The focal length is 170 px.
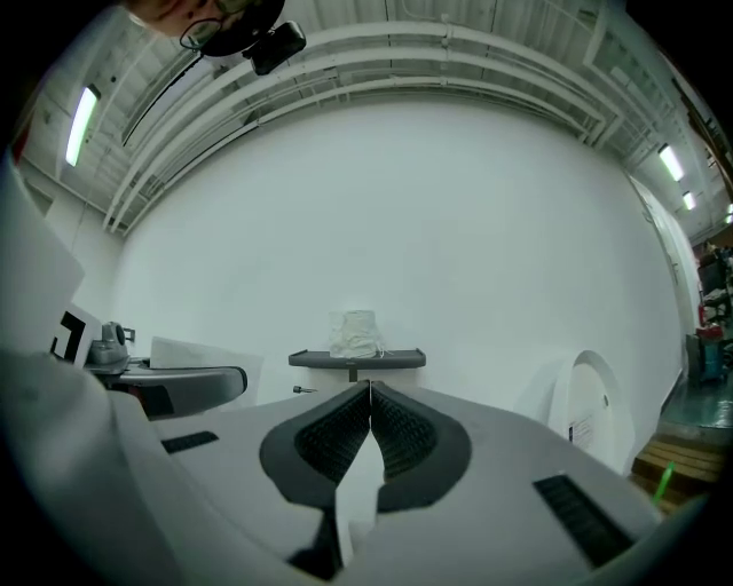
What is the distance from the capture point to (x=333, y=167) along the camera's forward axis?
2.027 feet

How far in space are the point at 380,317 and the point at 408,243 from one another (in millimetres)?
228

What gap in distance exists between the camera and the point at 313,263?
19.84 inches

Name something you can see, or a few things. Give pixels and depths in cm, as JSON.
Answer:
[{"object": "shelf", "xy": [394, 359], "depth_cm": 31.7}]

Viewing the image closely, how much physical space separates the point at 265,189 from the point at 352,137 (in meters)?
0.49

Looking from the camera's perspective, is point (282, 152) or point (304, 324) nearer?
point (304, 324)

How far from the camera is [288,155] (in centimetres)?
71.0

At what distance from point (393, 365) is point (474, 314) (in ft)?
0.85

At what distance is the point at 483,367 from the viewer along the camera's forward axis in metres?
0.37

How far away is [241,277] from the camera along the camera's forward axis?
538 millimetres

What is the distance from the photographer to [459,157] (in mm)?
559

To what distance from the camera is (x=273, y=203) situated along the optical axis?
0.61 m

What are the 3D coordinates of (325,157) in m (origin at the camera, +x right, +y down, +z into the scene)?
(-0.197, -0.627, 0.649)

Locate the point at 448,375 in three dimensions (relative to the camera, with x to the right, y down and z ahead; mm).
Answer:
(194, 199, 379)

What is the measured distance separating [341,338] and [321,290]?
7.69 inches

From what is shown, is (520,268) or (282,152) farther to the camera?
(282,152)

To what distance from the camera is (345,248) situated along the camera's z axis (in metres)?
0.50
